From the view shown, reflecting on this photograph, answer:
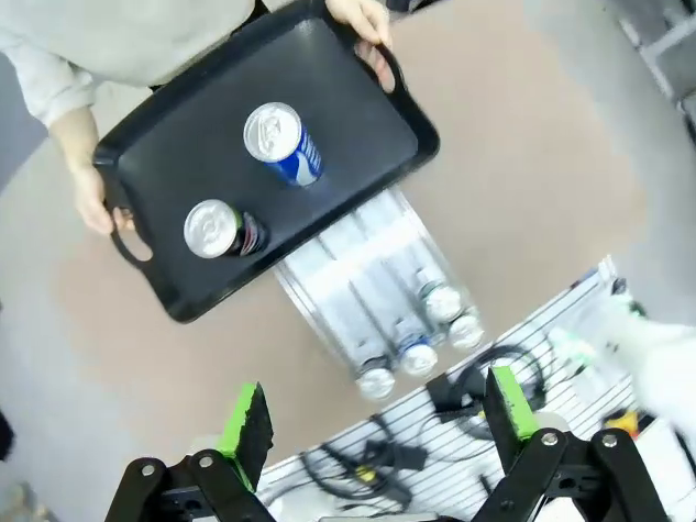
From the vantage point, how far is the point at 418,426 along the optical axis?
0.838m

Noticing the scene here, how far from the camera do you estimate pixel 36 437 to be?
1.460 meters

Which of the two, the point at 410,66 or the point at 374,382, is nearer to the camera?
the point at 374,382

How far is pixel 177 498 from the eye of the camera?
100 millimetres

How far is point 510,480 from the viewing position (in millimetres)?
93

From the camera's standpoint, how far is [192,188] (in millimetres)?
618

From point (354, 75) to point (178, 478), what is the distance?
61.4cm

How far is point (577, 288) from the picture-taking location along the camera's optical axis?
804 millimetres

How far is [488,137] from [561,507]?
0.894 meters

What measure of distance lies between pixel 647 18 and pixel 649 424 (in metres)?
2.118

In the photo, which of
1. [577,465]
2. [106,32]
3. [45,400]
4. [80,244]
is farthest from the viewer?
[45,400]

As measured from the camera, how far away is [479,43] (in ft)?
2.143

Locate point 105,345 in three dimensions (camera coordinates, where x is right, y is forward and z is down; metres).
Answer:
(-0.513, 0.720, 0.177)

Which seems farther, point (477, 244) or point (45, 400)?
point (45, 400)

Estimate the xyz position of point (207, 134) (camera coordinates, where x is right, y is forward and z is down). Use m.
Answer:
(-0.233, 0.612, -0.210)

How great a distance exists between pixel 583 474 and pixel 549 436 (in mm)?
18

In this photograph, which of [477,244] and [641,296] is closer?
[477,244]

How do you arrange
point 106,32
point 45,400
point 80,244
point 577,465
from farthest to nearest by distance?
point 45,400 > point 80,244 > point 106,32 > point 577,465

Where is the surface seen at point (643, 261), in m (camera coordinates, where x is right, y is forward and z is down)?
(1.397, 1.517, -0.005)

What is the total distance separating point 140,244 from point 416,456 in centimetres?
75.1

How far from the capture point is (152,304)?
27.83 inches

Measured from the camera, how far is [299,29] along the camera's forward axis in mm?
590

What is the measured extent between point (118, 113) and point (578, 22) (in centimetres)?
226.4
